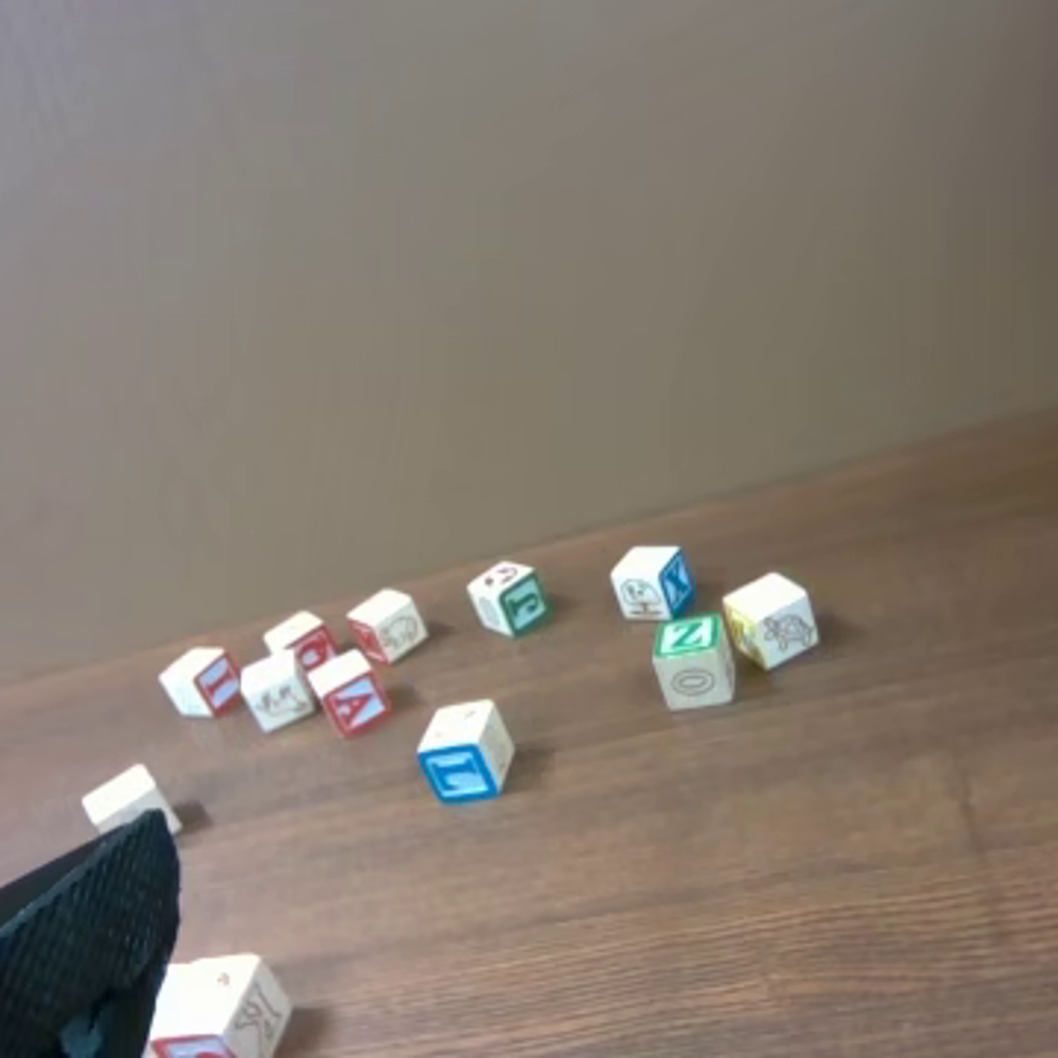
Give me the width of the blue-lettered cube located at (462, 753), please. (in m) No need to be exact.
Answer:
0.04
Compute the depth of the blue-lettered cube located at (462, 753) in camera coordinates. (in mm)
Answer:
416
